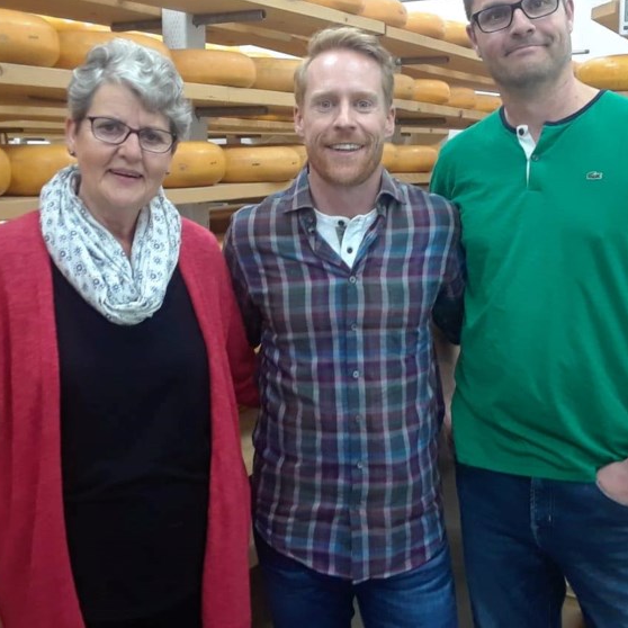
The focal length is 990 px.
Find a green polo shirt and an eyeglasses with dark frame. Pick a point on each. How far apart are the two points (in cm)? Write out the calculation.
Green polo shirt: at (573, 281), depth ≈ 163.5 cm
Eyeglasses with dark frame: at (124, 131), depth ≈ 151.1 cm
Difference in the image plane ≈ 75.5 cm
Depth difference = 163.5 − 151.1 = 12.4 cm
Straight-line distance = √(difference in the image plane² + depth difference²) = √(75.5² + 12.4²) = 76.5 cm
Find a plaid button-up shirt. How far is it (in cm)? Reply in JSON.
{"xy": [349, 378], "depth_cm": 161.5}
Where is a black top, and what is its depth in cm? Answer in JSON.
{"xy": [133, 454], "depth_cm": 151.0}
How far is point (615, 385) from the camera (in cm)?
166.1
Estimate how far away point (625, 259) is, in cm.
161.9
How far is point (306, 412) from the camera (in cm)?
163.0
